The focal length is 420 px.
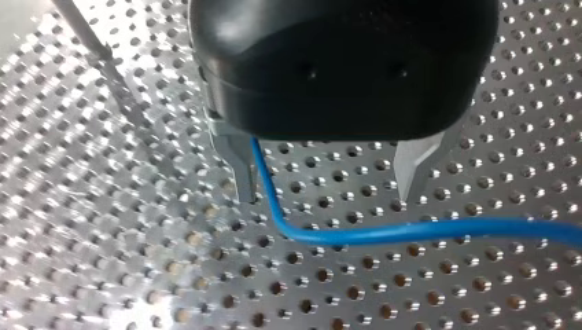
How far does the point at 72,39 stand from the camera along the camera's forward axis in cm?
31.3

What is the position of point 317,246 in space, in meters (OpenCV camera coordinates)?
(0.013, 0.041, 0.249)

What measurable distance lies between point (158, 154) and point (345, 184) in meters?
0.12

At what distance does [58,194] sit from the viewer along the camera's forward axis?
10.54 inches

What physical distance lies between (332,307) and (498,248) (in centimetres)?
10.3

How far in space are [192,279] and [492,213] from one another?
7.20 inches

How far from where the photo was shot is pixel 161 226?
260 millimetres

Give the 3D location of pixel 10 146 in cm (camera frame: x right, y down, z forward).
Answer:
(-19.2, -2.1, 28.1)

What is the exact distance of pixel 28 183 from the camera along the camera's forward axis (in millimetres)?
271

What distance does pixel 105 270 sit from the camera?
24.9 centimetres

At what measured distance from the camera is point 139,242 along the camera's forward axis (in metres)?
0.25

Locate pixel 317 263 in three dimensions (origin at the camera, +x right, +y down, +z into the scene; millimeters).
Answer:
(13, 50, 246)

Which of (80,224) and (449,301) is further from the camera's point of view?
(80,224)

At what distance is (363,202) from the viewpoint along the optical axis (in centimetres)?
25.8

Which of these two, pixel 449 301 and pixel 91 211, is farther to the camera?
pixel 91 211

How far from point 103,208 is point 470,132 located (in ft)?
0.79

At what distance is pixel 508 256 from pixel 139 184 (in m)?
0.23

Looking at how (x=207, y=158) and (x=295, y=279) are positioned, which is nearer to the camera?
(x=295, y=279)

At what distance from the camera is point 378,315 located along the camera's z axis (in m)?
0.23

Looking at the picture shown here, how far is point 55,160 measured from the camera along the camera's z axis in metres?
0.28

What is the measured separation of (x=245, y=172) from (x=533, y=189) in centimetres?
19.2
